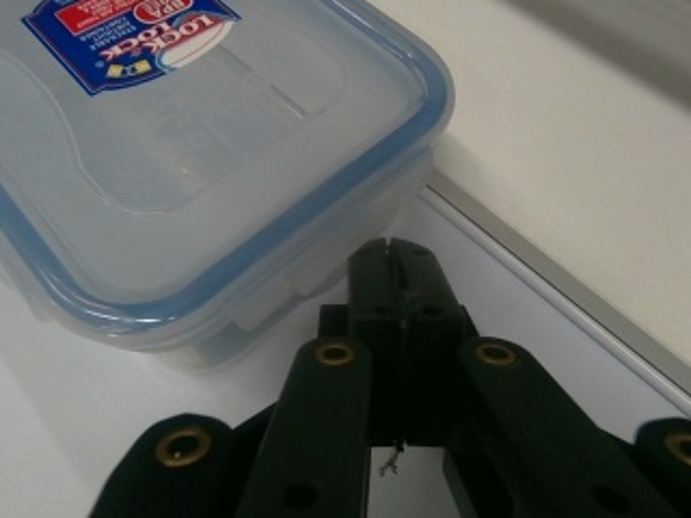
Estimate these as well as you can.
camera range to the spot at (627, 275) = 12 centimeters
distance camera to the spot at (85, 303) = 7 centimeters
the spot at (279, 277) z distance from camera = 9 centimeters
3D distance between the spot at (109, 74) and the spot at (85, 303) = 5 centimeters
distance camera to the spot at (262, 137) = 9 centimeters
the spot at (504, 24) depth value = 17 centimeters
depth to the spot at (527, 106) = 15 centimeters
